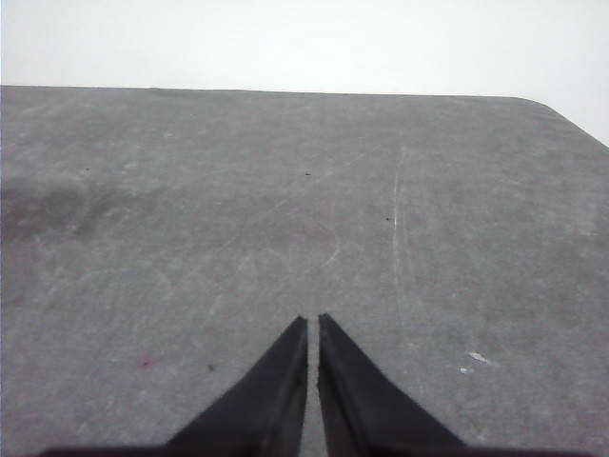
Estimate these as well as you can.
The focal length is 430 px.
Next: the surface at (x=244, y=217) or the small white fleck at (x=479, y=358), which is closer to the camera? The small white fleck at (x=479, y=358).
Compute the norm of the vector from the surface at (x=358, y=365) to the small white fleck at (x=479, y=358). About 19.2 cm.
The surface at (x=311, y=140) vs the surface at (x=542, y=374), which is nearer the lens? The surface at (x=542, y=374).
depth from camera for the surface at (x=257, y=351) About 25.6 cm.
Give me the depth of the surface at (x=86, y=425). About 21.4 cm.
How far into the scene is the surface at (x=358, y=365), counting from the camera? About 9.4 cm.
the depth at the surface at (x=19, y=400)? About 22.4 cm.
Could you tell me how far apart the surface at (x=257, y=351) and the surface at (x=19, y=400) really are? About 12.5 cm.
